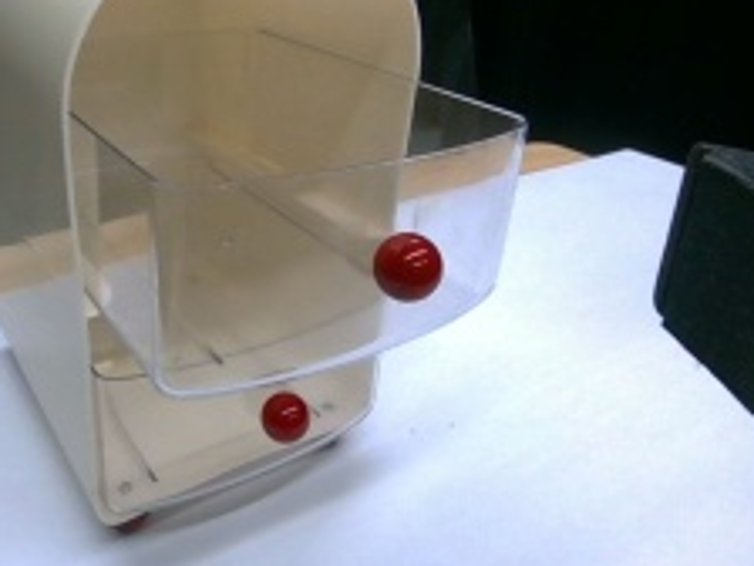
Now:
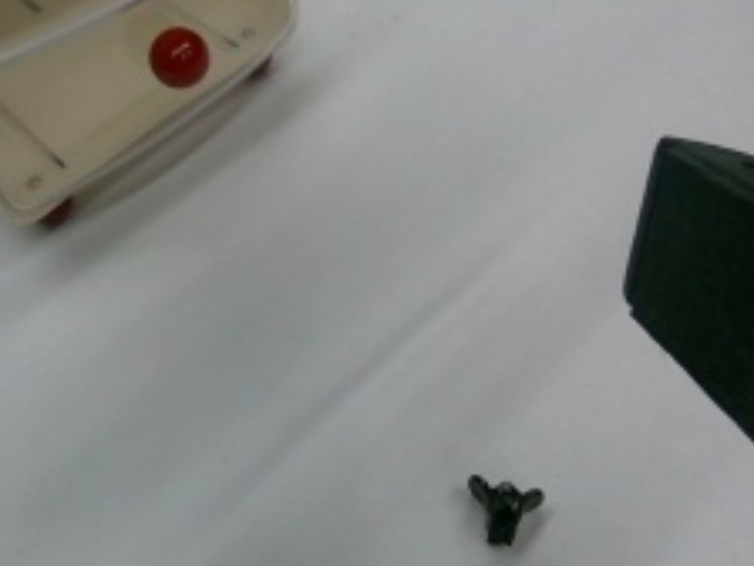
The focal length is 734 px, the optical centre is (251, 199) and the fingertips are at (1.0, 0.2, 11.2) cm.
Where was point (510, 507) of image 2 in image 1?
out of view
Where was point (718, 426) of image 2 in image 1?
out of view
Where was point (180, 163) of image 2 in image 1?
[249, 505]
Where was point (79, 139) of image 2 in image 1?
[172, 459]
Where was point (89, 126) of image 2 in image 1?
[185, 449]
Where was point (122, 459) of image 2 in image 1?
out of view
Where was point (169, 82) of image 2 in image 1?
[272, 433]
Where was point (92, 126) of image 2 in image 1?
[187, 450]
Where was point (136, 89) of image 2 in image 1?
[230, 428]
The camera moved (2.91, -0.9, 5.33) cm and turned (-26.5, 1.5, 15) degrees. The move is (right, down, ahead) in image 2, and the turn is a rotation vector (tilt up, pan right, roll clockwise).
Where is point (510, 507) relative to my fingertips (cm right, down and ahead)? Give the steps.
Same point in image 1: out of view, so can't triangulate
Estimated depth ≈ 16.2 cm
Right of the camera = (x - centre x) · depth / focal length = (510 - 251) · 16.2 / 734 = 5.7 cm
Down from the camera = (y - centre y) · depth / focal length = (507 - 199) · 16.2 / 734 = 6.8 cm
From the fingertips = (right, down, depth) - fingertips = (5.7, 6.8, 16.2) - (1.0, 0.2, 11.2) = (4.7, 6.6, 5.0) cm
Would closing now pinch that exact spot? no
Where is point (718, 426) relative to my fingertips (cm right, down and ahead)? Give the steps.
Same point in image 1: out of view, so can't triangulate
Estimated depth ≈ 17.5 cm
Right of the camera ≈ 11.3 cm
Down from the camera ≈ 5.5 cm
From the fingertips = (right, down, depth) - fingertips = (11.3, 5.5, 17.5) - (1.0, 0.2, 11.2) = (10.3, 5.3, 6.3) cm
Would closing now pinch that exact spot? no
